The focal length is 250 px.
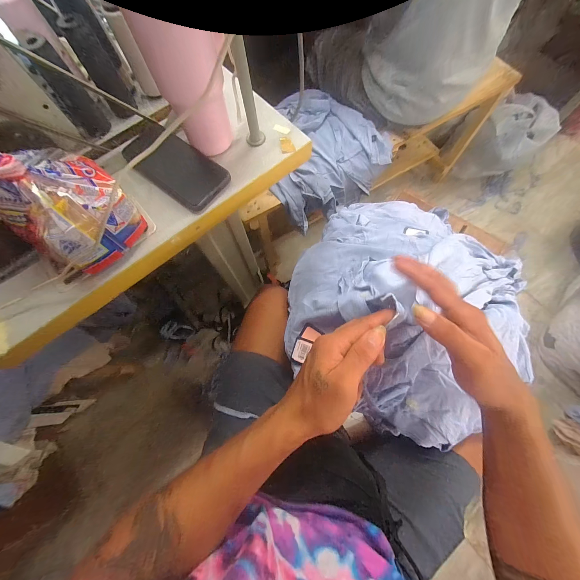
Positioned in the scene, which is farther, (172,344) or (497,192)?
(497,192)

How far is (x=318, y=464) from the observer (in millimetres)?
507

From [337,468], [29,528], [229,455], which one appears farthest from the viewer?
[29,528]

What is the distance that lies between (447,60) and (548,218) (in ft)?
3.411

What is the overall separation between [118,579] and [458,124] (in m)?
1.643

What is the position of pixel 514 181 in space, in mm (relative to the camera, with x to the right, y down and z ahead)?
(1130, -545, 1242)

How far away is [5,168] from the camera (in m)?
0.241

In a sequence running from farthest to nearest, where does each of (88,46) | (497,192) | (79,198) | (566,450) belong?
(497,192) > (566,450) > (88,46) > (79,198)

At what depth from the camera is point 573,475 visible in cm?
73.5

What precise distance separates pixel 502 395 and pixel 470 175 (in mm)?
1337

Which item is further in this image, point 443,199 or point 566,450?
point 443,199

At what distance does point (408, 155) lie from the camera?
1.176 meters

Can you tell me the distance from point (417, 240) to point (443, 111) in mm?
547

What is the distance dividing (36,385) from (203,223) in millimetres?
571

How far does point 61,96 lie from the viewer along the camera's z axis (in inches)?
14.05

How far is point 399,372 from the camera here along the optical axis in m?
0.362

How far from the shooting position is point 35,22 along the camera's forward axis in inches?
12.89

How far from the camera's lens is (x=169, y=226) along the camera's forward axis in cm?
37.0

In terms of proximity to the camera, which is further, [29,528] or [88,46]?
[29,528]

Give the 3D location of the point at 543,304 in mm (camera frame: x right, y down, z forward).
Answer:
(1124, 65, 1096)

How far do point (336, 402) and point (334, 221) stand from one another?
395 mm

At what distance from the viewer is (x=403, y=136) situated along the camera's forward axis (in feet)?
2.524

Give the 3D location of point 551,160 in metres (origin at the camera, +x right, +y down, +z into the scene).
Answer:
(1.355, -0.672, 1.279)
